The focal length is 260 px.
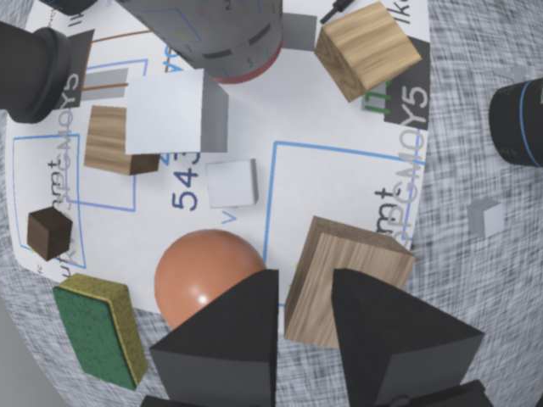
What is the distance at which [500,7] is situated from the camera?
0.404ft

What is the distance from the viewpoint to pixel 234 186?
0.140m

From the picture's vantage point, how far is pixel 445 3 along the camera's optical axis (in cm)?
13.1

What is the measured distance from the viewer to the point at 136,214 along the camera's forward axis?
0.174 m

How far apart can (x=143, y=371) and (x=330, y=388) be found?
6.90 inches

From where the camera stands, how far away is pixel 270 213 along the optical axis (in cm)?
16.8

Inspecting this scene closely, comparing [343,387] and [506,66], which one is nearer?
[506,66]

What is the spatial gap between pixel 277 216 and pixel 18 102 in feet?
0.752

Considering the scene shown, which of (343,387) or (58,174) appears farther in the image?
(343,387)

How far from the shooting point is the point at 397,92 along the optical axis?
0.149 metres

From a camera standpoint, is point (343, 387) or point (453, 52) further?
point (343, 387)

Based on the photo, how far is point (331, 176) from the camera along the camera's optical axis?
16.2 cm

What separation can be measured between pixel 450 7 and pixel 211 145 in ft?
0.703

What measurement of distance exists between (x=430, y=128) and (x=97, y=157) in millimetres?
215

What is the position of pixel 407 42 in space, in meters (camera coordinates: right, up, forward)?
(0.071, 0.085, 0.107)

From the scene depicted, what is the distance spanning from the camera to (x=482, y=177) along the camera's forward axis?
15.6cm

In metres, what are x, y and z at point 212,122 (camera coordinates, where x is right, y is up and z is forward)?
(-0.030, 0.040, 0.125)
